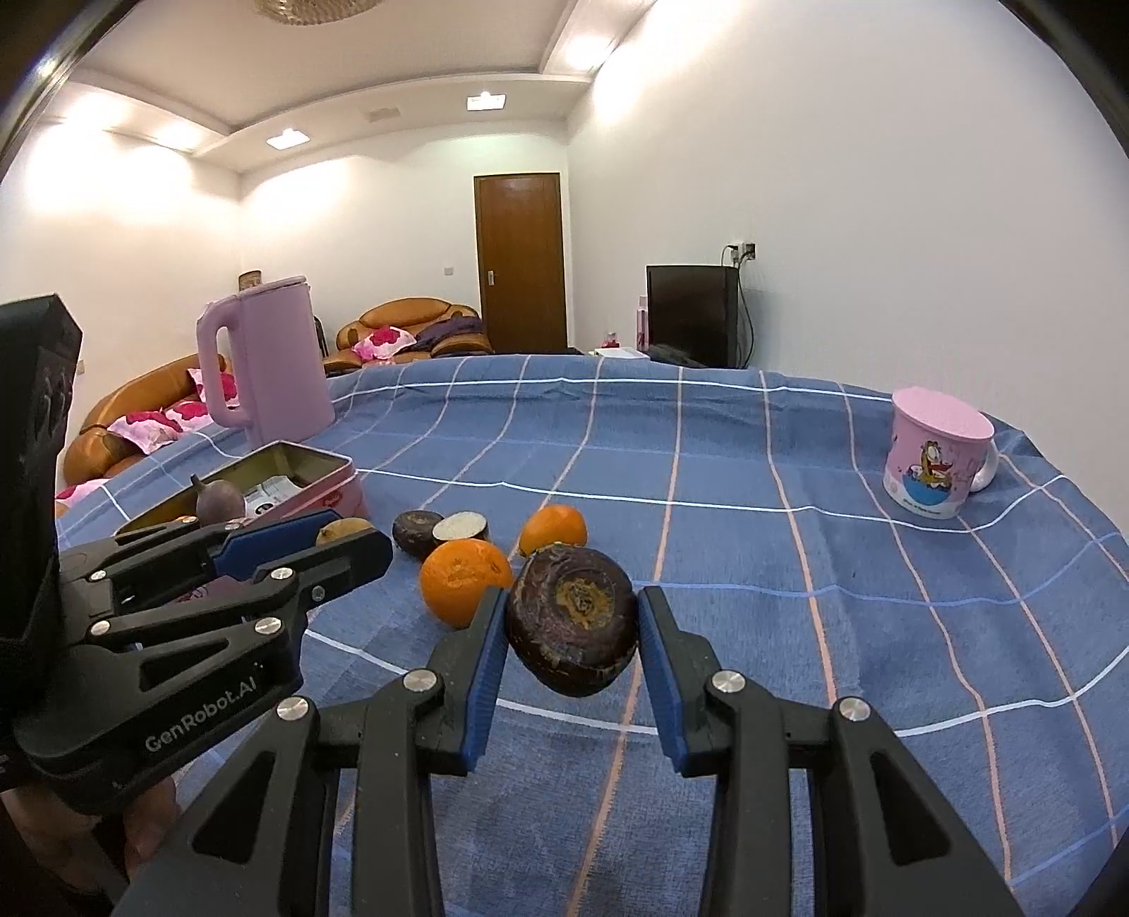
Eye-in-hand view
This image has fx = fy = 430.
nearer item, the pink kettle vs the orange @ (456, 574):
orange
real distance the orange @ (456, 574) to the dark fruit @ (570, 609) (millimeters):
104
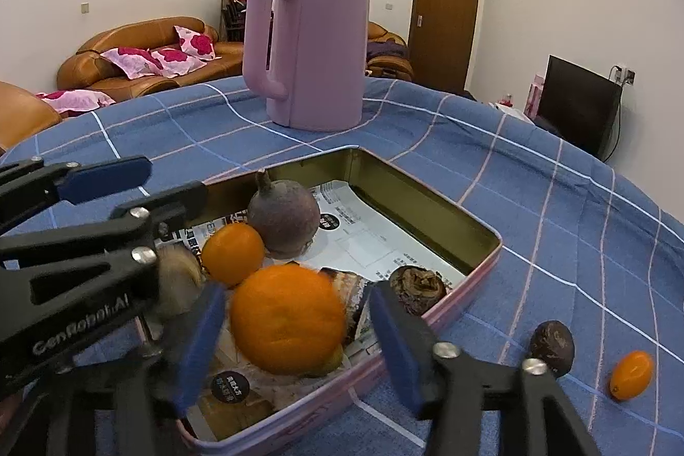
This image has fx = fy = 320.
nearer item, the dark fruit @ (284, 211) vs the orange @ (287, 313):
orange
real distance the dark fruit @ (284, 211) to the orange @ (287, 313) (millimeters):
83
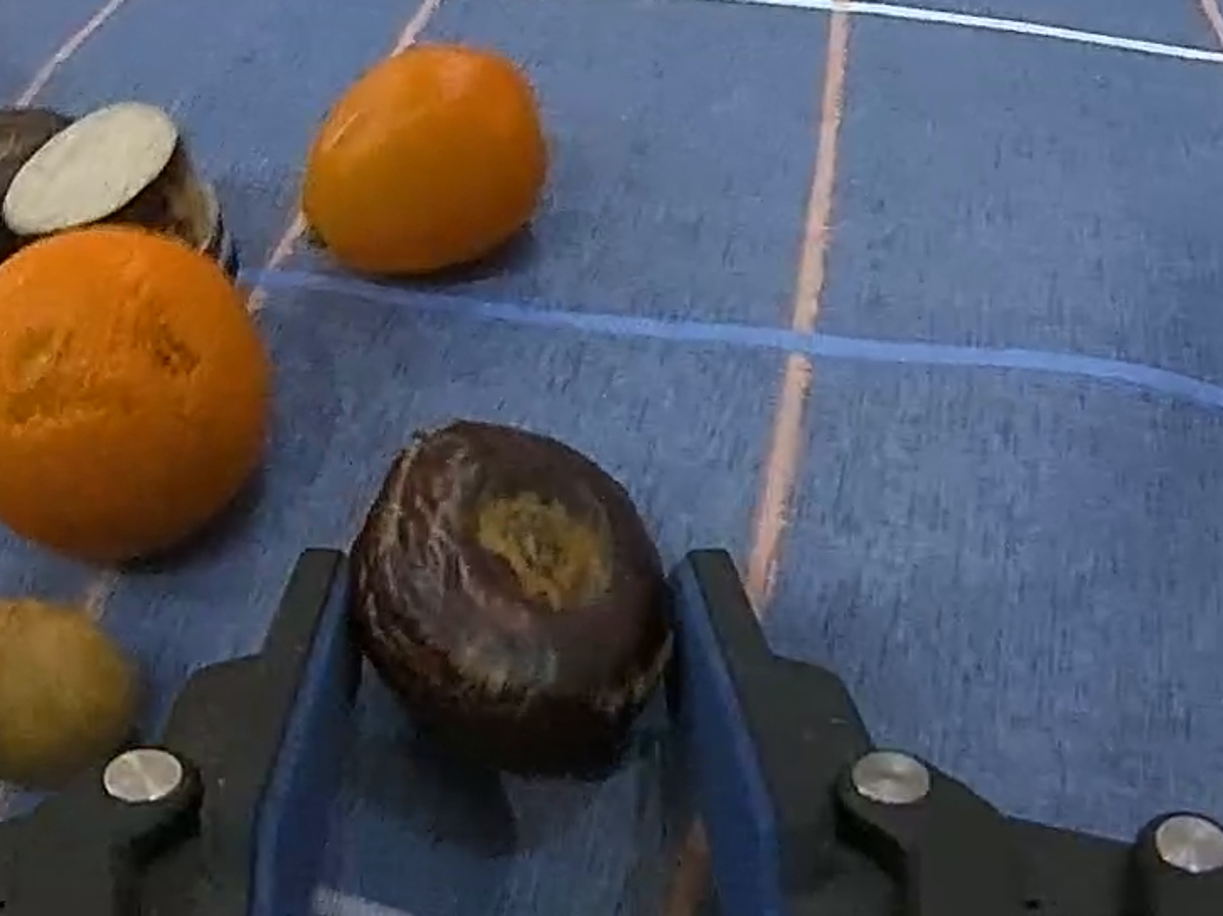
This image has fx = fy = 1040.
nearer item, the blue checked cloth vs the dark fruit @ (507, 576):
dark fruit
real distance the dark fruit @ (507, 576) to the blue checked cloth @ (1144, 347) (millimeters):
103
